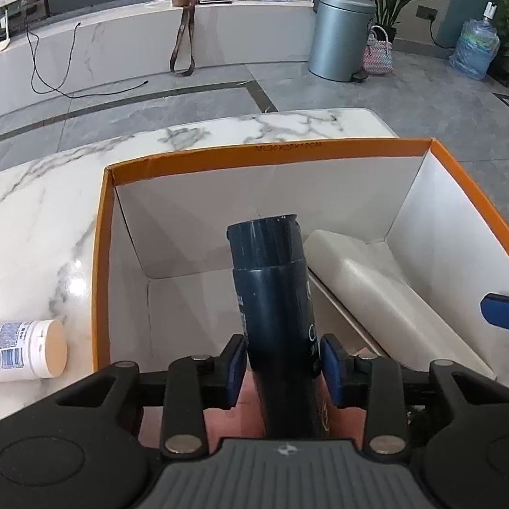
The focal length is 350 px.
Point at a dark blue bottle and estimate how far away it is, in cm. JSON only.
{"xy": [276, 290], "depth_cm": 12.5}
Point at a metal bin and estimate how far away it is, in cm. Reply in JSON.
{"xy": [341, 38], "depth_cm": 126.2}
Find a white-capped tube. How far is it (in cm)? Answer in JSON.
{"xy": [11, 352], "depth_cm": 18.0}
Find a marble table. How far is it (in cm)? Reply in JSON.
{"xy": [6, 238], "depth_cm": 26.2}
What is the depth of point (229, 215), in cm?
22.3
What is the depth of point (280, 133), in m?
0.398
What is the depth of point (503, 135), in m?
1.421
